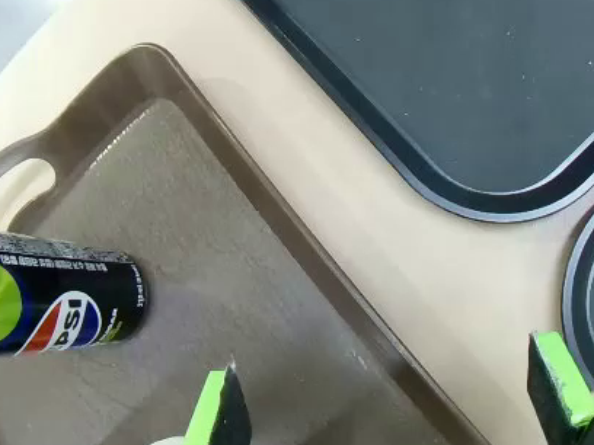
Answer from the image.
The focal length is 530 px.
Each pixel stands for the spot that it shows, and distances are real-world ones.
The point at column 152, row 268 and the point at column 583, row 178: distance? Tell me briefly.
Best guess: 8.6 in.
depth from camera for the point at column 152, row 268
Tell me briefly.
About 10.7 in from the camera.
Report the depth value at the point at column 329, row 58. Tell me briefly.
Somewhere near 10.1 in.
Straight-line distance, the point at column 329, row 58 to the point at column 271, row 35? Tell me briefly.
roughly 1.5 in
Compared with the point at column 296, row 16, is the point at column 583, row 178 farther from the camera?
No
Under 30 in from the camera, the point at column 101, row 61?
Yes
